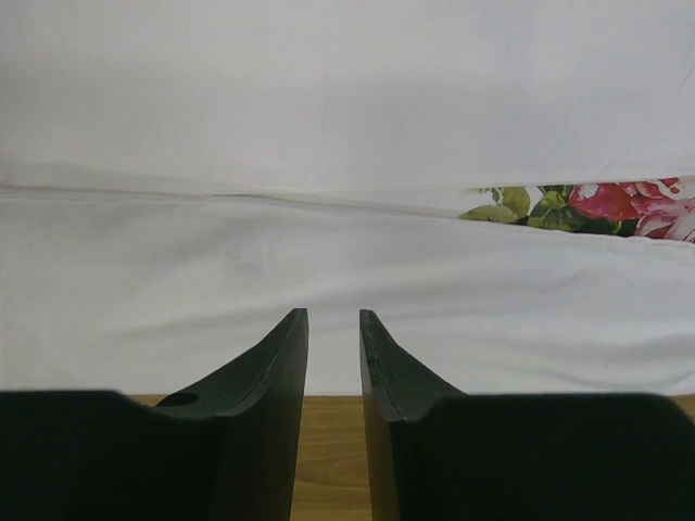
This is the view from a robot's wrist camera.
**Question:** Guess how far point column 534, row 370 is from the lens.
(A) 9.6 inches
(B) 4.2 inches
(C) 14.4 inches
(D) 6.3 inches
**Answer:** A

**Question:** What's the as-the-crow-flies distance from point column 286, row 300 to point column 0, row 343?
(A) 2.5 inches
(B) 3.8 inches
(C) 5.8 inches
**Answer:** C

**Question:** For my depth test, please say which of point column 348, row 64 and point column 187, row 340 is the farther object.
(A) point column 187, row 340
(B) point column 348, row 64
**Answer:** A

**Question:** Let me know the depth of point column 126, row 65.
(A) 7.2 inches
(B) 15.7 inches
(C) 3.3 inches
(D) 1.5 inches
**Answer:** A

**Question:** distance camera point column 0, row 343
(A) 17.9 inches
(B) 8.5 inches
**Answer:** B

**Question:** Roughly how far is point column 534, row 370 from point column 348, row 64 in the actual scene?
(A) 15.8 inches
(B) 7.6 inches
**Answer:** B

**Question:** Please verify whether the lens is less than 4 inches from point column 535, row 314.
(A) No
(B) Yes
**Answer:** A

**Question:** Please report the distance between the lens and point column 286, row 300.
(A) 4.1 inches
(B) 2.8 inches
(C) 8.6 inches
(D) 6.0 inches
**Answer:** C

